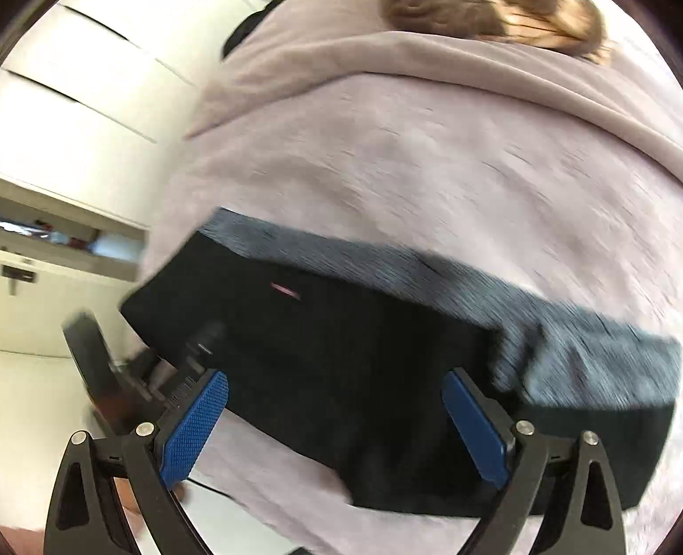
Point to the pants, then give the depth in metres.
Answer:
(363, 370), 0.209 metres

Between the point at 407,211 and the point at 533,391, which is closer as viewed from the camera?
the point at 533,391

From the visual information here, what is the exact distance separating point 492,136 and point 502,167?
0.125 ft

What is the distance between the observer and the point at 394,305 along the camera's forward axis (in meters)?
0.21

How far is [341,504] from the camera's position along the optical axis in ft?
0.62

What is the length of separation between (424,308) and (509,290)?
0.07 meters

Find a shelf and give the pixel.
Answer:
[54, 232]

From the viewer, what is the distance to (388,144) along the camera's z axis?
236mm

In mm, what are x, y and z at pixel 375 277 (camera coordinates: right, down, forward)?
(28, 0, 223)

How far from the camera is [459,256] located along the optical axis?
0.20 m

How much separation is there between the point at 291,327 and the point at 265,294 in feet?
0.15

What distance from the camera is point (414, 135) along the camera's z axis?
0.23 meters

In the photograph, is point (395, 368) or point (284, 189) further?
point (284, 189)

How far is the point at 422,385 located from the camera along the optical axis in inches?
7.45

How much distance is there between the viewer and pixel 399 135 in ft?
0.77

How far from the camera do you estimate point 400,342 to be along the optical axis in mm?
205

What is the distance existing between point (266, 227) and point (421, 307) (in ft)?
0.59

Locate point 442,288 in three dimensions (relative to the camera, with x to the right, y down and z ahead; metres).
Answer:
(0.077, 0.007, 0.198)
